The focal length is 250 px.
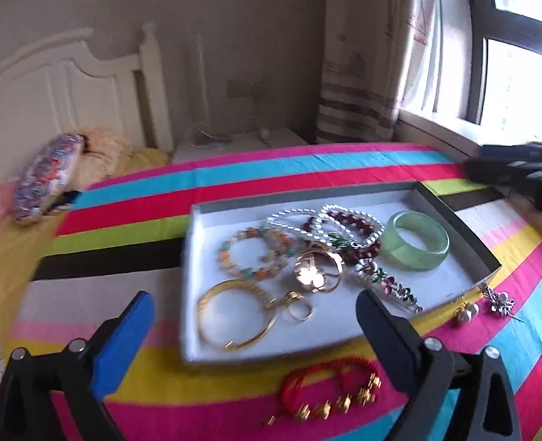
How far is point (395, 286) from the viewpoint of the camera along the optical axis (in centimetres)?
18.7

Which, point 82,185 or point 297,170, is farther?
point 82,185

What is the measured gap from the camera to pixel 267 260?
0.222 metres

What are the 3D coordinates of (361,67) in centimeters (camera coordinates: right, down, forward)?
(31.7, -52.1, 69.0)

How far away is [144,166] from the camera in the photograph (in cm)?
78.1

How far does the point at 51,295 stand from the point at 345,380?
0.965 ft

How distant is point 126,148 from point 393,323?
1.075 meters

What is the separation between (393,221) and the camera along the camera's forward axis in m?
0.237

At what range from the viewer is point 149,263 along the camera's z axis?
8.92 inches

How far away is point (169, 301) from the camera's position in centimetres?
19.1

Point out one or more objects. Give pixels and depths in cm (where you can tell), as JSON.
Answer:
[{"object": "grey tray", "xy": [453, 220], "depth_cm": 23.4}, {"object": "jade bangle", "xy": [414, 241]}, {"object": "dark red bead bracelet", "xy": [364, 225]}, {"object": "multicoloured bead bracelet", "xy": [252, 249]}, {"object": "pearl necklace", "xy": [296, 215]}, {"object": "flower brooch", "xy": [388, 285], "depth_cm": 18.8}]

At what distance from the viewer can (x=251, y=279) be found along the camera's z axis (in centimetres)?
20.6

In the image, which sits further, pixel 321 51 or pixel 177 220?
pixel 321 51

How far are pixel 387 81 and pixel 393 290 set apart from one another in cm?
64.4

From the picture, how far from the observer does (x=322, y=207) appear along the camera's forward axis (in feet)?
0.920

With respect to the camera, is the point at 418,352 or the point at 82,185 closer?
the point at 418,352

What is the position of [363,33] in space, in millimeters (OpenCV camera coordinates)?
(328, -632, 618)

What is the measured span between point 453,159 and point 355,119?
0.402 meters
